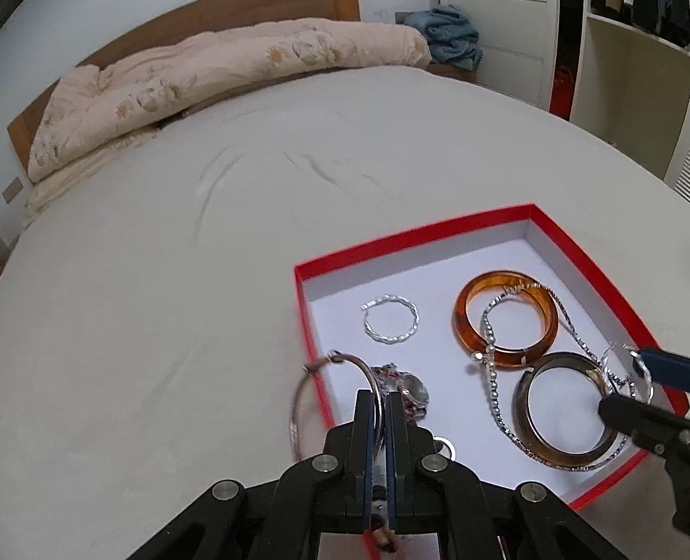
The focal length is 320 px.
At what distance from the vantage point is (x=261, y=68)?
0.898 metres

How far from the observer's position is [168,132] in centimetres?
86.8

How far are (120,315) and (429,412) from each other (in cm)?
32.6

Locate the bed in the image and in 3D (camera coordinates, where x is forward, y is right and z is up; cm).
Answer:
(164, 276), at (31.7, -20.2, 0.9)

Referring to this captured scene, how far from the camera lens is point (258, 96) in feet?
2.982

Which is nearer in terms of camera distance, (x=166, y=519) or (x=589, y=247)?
(x=166, y=519)

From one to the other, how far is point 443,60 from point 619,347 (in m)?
1.558

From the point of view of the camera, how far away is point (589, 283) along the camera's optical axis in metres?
0.189

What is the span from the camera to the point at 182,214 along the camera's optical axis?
0.408 meters

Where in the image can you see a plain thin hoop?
[338,380]

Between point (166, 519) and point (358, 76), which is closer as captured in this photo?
point (166, 519)

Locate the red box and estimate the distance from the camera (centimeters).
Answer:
(413, 253), 24.3 centimeters

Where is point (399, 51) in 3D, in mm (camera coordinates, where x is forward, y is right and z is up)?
(965, 173, 869)

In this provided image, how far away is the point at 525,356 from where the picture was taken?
175 millimetres

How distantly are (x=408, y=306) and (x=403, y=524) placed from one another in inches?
7.06

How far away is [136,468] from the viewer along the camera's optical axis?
0.173m

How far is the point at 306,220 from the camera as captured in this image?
1.092 ft

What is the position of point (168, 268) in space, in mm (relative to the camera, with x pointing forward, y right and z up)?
(326, -202, 18)

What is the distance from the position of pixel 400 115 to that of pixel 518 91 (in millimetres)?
1085

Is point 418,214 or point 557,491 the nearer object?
point 557,491
